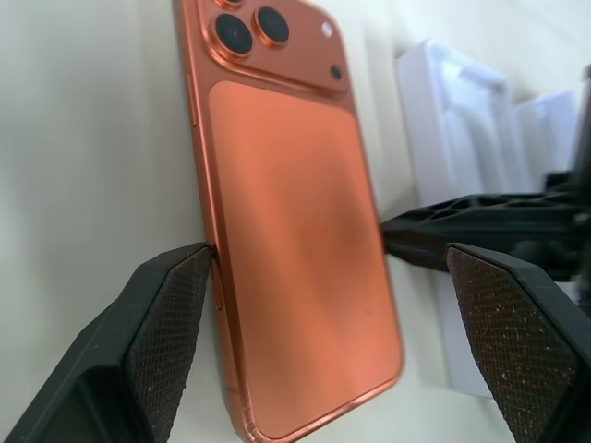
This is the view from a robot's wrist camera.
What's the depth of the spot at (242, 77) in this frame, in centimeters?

About 11.1 centimeters.

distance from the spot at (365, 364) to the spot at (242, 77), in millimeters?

About 100 millimeters.

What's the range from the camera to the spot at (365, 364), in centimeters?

About 12.1 centimeters.

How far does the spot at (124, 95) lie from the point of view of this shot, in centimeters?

About 10.8 centimeters.

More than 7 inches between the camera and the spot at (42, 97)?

Nope.

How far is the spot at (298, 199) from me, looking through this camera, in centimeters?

About 11.6 centimeters.

